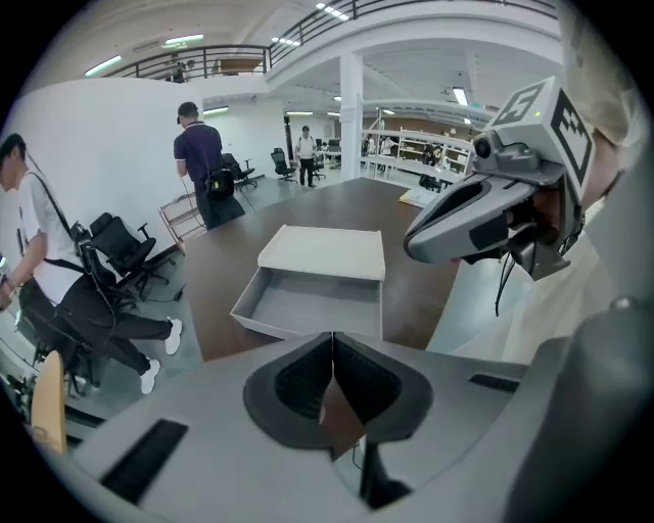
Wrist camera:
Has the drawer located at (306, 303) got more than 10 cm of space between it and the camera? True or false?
True
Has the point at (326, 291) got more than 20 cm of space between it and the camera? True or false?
True
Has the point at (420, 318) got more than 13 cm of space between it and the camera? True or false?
True
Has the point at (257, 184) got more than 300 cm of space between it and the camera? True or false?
True
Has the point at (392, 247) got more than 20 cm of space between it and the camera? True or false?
True
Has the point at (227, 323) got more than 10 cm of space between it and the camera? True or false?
True
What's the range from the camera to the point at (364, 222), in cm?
Roughly 56.9 cm from the viewpoint.
